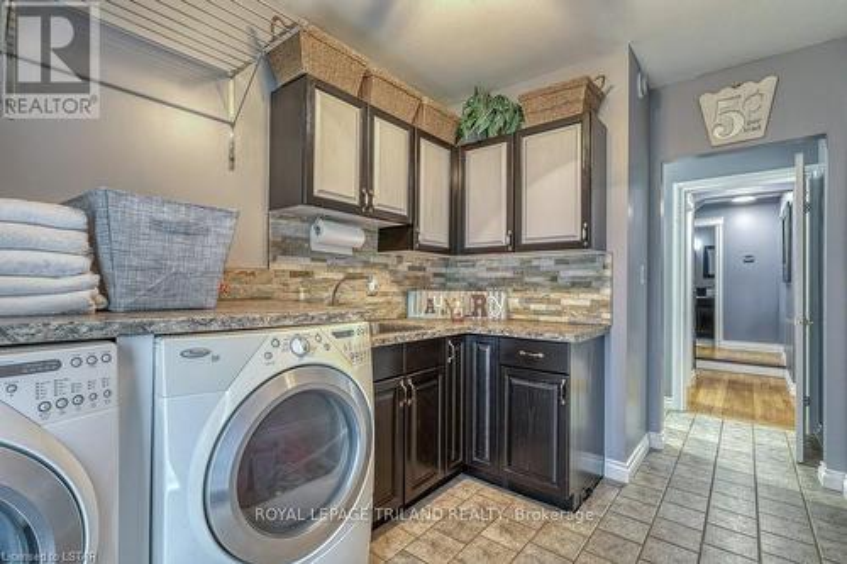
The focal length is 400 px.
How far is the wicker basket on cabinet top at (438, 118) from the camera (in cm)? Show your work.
Edges: (416, 111), (457, 131)
Actual size ≈ 29.2 cm
Apparent size = sqrt((457 - 416)^2 + (131 - 111)^2) = 46 px
Depth = focal length * actual size / apparent size = 400 * 29.2 / 46 = 253.9 cm
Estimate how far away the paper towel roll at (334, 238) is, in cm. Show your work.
Edges: (309, 231), (365, 241)
Actual size ≈ 31.1 cm
Apparent size = sqrt((365 - 309)^2 + (241 - 231)^2) = 57 px
Depth = focal length * actual size / apparent size = 400 * 31.1 / 57 = 218.2 cm
